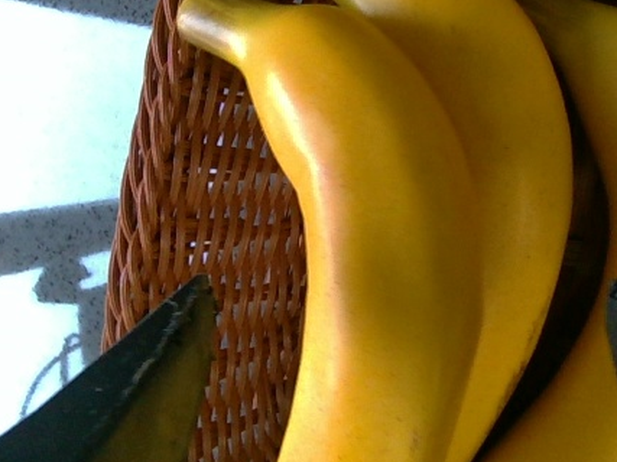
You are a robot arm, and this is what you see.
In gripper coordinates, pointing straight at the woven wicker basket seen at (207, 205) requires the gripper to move down.
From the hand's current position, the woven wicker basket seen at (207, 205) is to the left.
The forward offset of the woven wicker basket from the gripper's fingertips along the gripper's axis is 2.9 inches.
